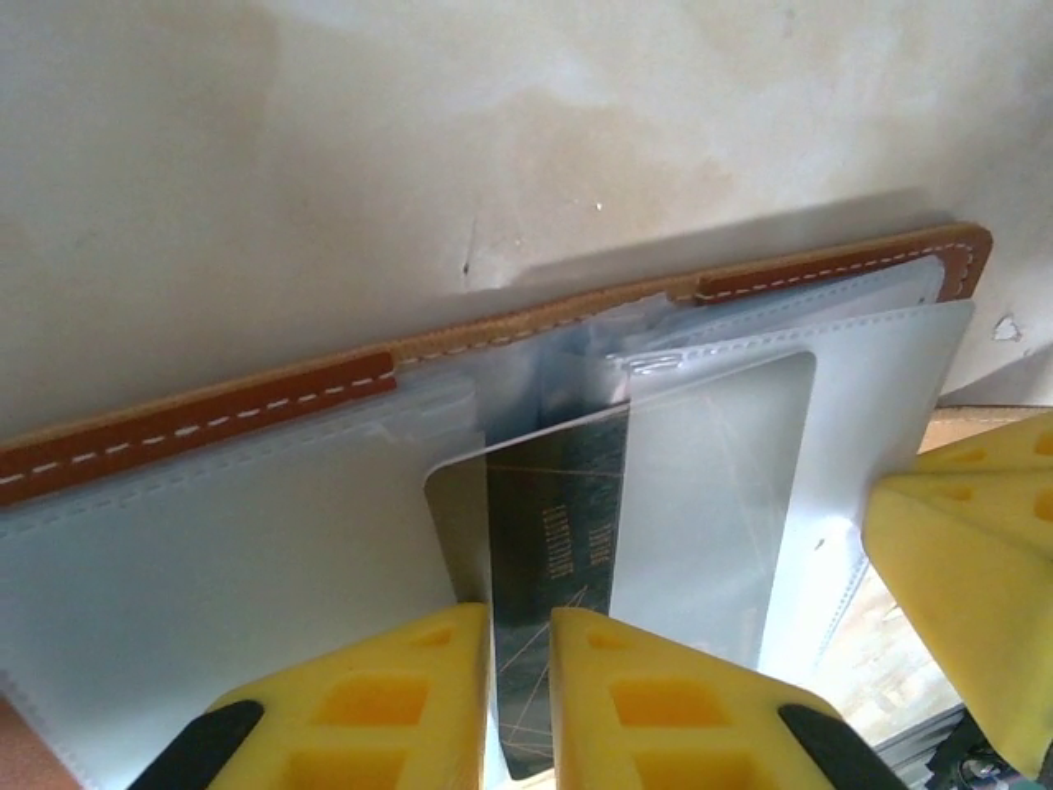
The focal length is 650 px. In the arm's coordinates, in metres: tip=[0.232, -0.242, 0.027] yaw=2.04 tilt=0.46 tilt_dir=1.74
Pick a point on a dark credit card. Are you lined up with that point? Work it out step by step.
Dark credit card: at (552, 527)
Spot straight below the gripper: (517, 630)
Error right in the picture ≈ 0.005 m
Error up in the picture ≈ 0.019 m
Picture right, in the arm's axes = (cos(yaw), sin(yaw)) = (cos(2.04), sin(2.04)) = (-0.452, 0.892)
Picture up, in the arm's axes = (-sin(yaw), cos(yaw)) = (-0.892, -0.452)
Move = error right * picture right + error up * picture up = 0.005 * (-0.452, 0.892) + 0.019 * (-0.892, -0.452) = (-0.019, -0.004) m
Goal = tip + move = (0.232, -0.242) + (-0.019, -0.004) = (0.213, -0.246) m
Distance to move = sqrt((-0.019)^2 + (-0.004)^2) = 0.019 m
Lined up (within 0.02 m)? 0.019 < 0.02, so yes
